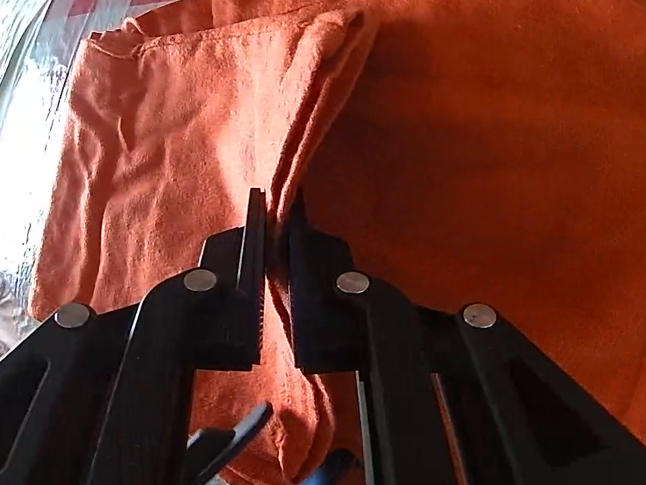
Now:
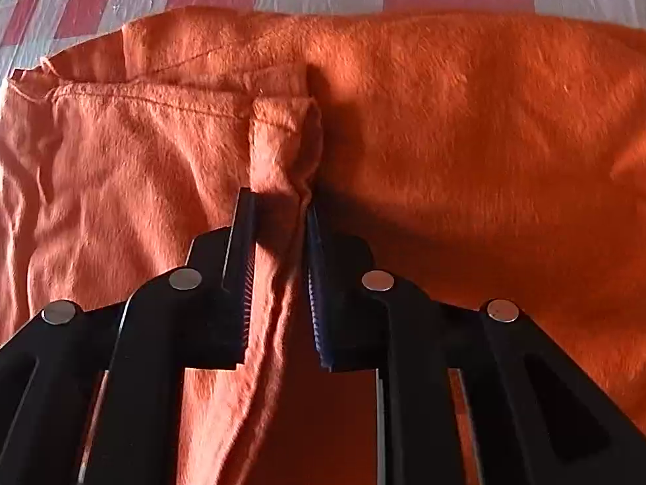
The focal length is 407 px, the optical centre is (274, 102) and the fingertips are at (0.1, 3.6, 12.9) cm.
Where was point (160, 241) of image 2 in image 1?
[245, 168]
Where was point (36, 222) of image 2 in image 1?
[115, 168]
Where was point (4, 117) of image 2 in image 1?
[84, 73]
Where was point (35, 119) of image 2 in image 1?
[117, 73]
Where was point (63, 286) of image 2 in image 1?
[145, 223]
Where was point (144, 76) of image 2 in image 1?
[235, 29]
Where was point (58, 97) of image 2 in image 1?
[145, 51]
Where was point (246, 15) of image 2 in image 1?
out of view
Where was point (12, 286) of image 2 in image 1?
[83, 233]
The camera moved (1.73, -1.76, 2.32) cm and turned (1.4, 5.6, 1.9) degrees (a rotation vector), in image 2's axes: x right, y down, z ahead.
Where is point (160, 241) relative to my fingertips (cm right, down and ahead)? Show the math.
In image 1: (245, 168)
Lens distortion: too large to triangulate
Depth ≈ 14.1 cm
Right of the camera ≈ -4.2 cm
Down from the camera ≈ 5.2 cm
Offset = (right, down, depth) − fingertips = (-4.2, 5.2, 14.1) − (0.1, 3.6, 12.9) = (-4.3, 1.6, 1.2) cm
If I closed now, would that point be between the fingertips? maybe
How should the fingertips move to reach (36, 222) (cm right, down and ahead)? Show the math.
In image 1: (115, 168)
Lens distortion: too large to triangulate
Depth ≈ 18.4 cm
Right of the camera ≈ -12.7 cm
Down from the camera ≈ 6.4 cm
Offset = (right, down, depth) − fingertips = (-12.7, 6.4, 18.4) − (0.1, 3.6, 12.9) = (-12.8, 2.8, 5.5) cm
If I closed now, would that point be between the fingertips? no
